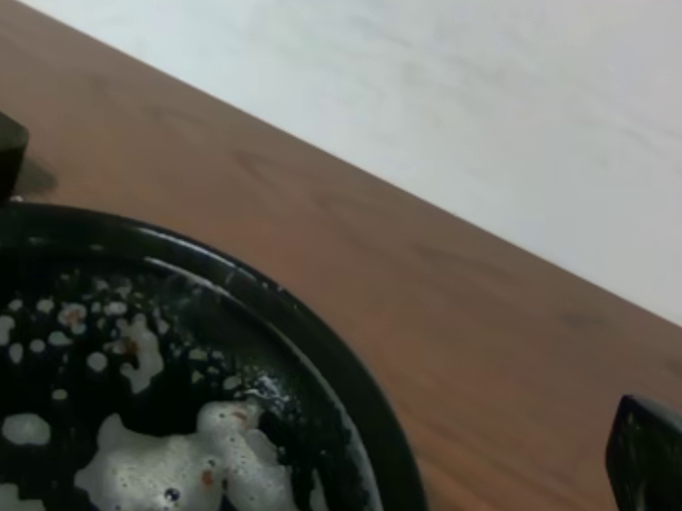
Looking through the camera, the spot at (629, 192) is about fifty-seven centimetres away.
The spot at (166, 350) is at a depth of thirty-four centimetres.
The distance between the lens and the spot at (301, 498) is twenty-nine centimetres.
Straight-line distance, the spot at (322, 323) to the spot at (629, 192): thirty-five centimetres.
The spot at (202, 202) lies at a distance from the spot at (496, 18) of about thirty-one centimetres.
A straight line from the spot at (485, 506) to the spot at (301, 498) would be eleven centimetres long.
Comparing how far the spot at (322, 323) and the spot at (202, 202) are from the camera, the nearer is the spot at (322, 323).
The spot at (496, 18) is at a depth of fifty-five centimetres.
